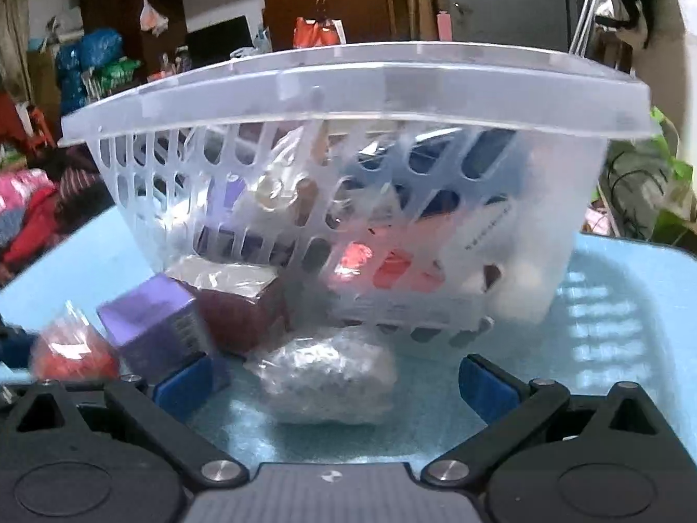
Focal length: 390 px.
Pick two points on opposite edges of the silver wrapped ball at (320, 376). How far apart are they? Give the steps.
Physical size ≈ 4.0 cm
Endpoints: (320, 424), (321, 325)
Apparent size = √((321 - 320)² + (424 - 325)²) = 99 px
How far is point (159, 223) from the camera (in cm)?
18.9
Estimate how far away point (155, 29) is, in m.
2.426
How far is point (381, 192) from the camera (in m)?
0.128
